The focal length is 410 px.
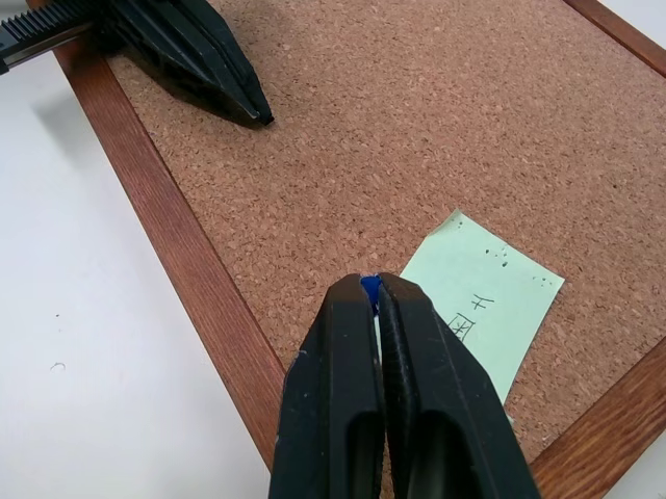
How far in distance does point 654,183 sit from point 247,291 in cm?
18.9

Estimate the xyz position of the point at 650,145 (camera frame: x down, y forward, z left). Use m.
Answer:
(-0.052, 0.198, -0.158)

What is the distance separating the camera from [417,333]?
7.2 cm

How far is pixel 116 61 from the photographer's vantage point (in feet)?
0.600

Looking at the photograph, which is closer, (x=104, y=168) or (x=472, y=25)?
(x=104, y=168)

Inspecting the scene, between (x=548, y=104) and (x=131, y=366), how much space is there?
0.719ft

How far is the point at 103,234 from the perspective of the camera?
0.514 feet

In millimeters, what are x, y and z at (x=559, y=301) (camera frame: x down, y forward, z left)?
(19, 152, -87)

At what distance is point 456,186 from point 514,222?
2.8 cm

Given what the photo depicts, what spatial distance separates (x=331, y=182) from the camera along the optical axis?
0.165 metres

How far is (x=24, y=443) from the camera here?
0.406ft

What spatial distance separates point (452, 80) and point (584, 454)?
16.8cm

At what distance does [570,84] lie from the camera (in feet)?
0.697

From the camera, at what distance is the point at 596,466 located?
0.124 meters

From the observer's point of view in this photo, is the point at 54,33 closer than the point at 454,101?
Yes

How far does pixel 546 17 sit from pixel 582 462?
0.787 feet

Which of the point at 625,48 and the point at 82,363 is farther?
the point at 625,48

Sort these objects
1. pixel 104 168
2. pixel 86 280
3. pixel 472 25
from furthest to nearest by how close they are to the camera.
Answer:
pixel 472 25, pixel 104 168, pixel 86 280

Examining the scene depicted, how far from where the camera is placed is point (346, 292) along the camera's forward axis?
85 mm

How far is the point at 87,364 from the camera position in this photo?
0.135 meters

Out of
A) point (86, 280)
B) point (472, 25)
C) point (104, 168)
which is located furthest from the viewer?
point (472, 25)

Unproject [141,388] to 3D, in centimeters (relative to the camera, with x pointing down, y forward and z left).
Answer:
(4.5, 13.3, 6.1)

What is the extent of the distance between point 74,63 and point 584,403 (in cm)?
24.3
